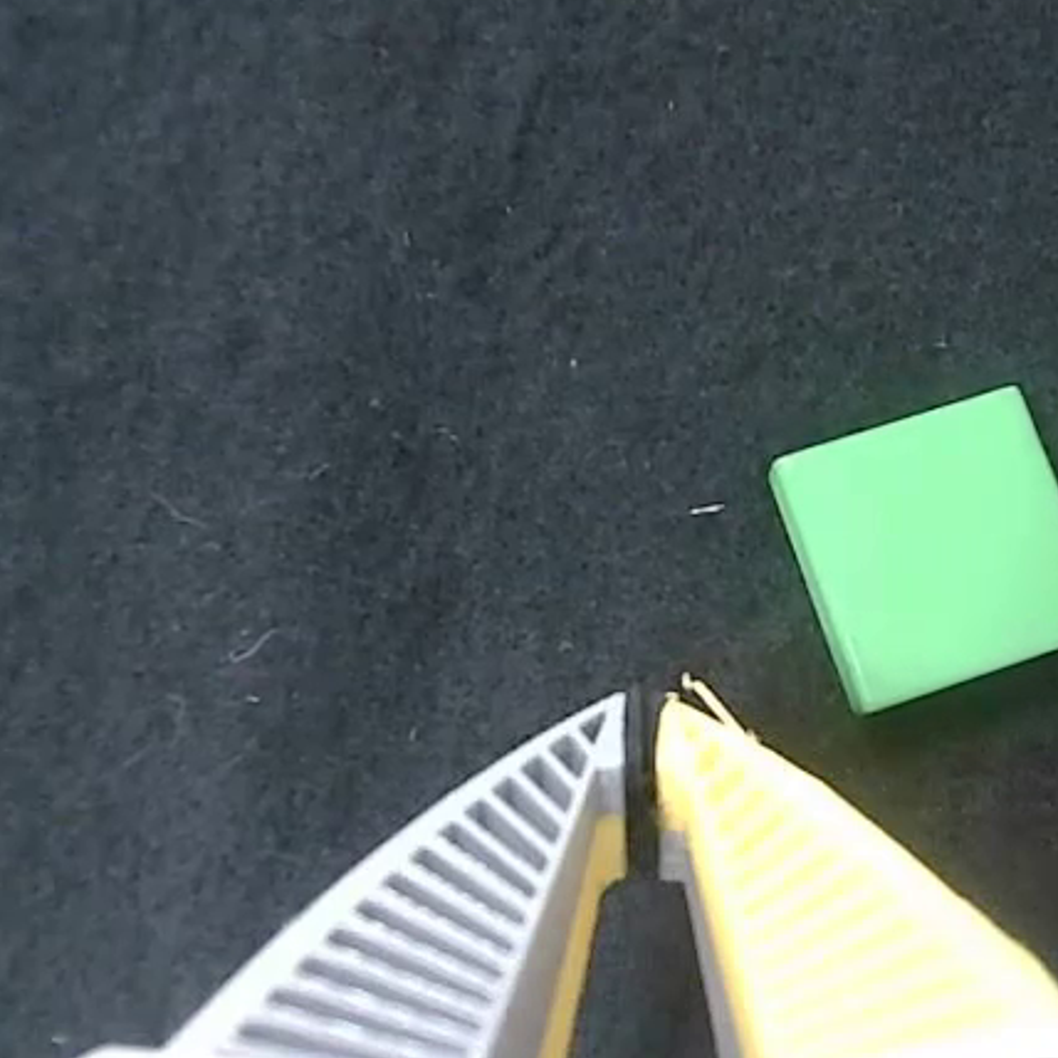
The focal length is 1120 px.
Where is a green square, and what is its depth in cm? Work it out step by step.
Pixel: (940, 550)
Endpoints: (896, 421), (984, 676)
Apparent size = √((984 − 896)² + (676 − 421)²) = 270 px
Physical size ≈ 3.5 cm
Distance from the camera = focal length × physical size / apparent size = 1120 × 3.5 / 270 = 14.5 cm
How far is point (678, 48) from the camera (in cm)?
16.4
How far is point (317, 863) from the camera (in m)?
0.143
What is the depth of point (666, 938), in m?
0.144
